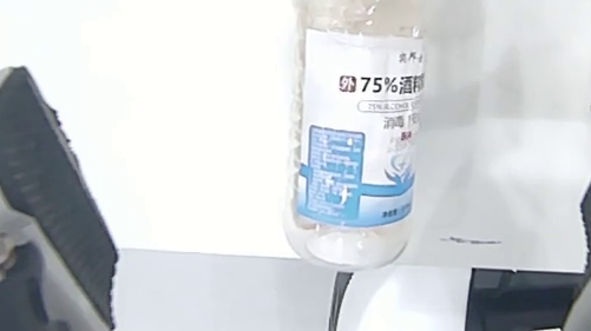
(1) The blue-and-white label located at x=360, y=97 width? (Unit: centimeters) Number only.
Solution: 5.2
